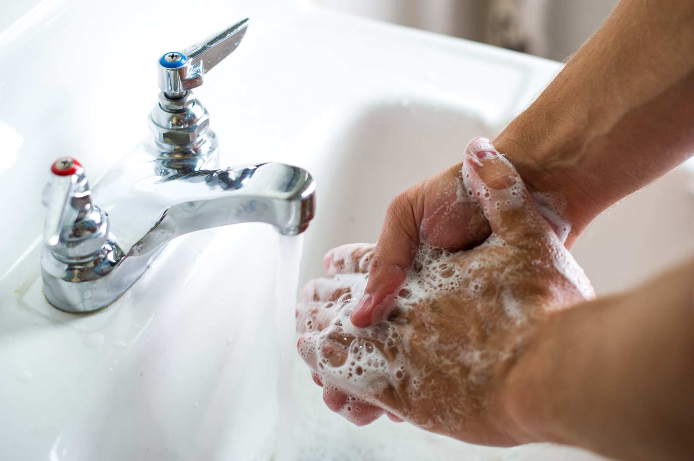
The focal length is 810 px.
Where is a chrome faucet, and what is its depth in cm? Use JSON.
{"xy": [159, 192], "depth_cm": 44.6}
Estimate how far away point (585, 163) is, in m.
0.520
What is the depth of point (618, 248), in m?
0.606
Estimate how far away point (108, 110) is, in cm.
53.2
